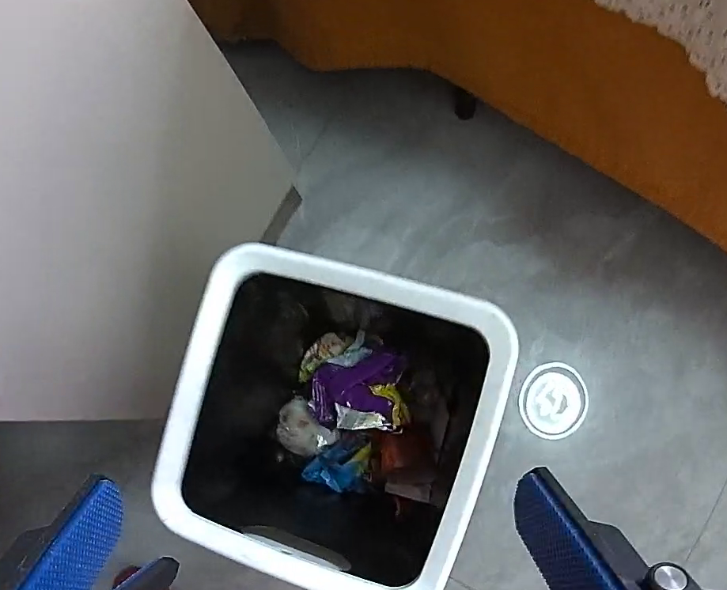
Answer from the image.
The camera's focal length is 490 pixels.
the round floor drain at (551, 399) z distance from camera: 22.0 inches
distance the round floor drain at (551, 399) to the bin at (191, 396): 17.1 inches
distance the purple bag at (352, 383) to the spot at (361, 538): 5.6 inches
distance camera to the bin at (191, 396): 12.2 inches
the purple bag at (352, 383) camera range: 17.4 inches
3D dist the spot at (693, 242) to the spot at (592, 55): 15.1 inches
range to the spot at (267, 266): 12.8 inches
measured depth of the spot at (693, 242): 22.5 inches
